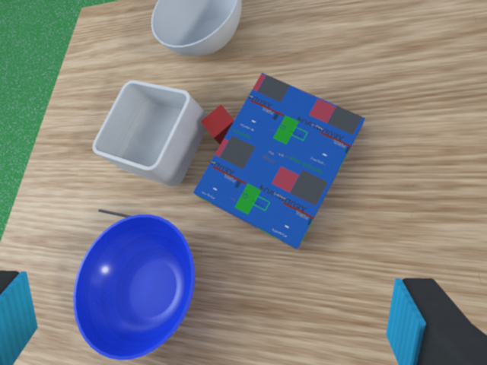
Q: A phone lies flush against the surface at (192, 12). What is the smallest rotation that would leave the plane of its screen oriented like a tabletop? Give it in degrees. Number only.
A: 51
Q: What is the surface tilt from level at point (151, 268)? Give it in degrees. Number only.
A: 0
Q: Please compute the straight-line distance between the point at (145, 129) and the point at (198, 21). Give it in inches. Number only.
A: 6.4
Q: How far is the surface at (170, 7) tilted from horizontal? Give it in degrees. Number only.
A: 70
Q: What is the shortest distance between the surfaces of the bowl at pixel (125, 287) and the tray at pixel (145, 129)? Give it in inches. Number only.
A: 1.8
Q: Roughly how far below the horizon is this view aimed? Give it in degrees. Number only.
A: 59
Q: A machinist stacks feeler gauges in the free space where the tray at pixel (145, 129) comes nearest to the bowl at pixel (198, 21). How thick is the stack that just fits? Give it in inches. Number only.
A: 1.9
